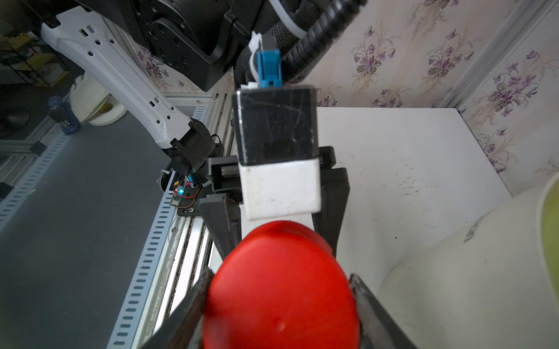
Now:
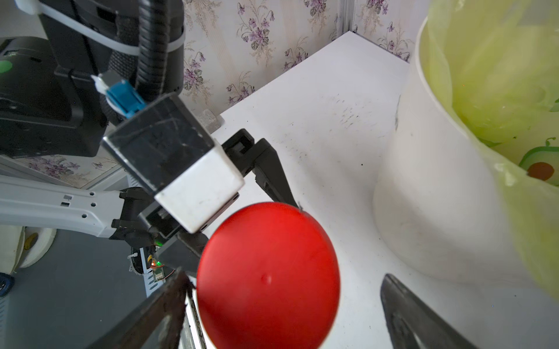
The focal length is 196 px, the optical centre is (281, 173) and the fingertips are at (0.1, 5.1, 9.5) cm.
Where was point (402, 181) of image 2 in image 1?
[439, 291]
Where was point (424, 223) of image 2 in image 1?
[436, 343]
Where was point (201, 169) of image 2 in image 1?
[292, 171]
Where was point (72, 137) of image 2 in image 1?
[202, 69]
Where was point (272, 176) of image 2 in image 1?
[330, 208]
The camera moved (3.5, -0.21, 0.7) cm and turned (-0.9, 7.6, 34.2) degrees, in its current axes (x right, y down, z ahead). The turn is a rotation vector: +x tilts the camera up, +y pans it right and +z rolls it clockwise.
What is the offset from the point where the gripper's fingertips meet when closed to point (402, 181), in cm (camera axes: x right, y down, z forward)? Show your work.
Match in image 1: (439, 291)
Lens distortion: small, but non-square pixels can throw off triangulation
Estimated depth ≈ 21.2 cm
Right of the camera = (x - centre x) * depth / focal length = (402 - 281) * 21.2 / 196 = 13.1 cm
Down from the camera = (y - centre y) * depth / focal length = (181 - 173) * 21.2 / 196 = 0.9 cm
From the fingertips = (right, down, depth) - fingertips = (13.1, 0.9, 21.2) - (0.1, 5.1, 9.5) = (13.0, -4.2, 11.7) cm
Between the fingers? no
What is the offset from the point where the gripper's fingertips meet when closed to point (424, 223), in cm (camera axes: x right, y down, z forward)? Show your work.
Match in image 1: (436, 343)
Lens distortion: small, but non-square pixels can throw off triangulation
Estimated depth ≈ 20.9 cm
Right of the camera ≈ 15.2 cm
Down from the camera ≈ 5.0 cm
From the fingertips = (right, down, depth) - fingertips = (15.2, 5.0, 20.9) - (0.1, 5.1, 9.5) = (15.1, -0.1, 11.4) cm
Between the fingers? no
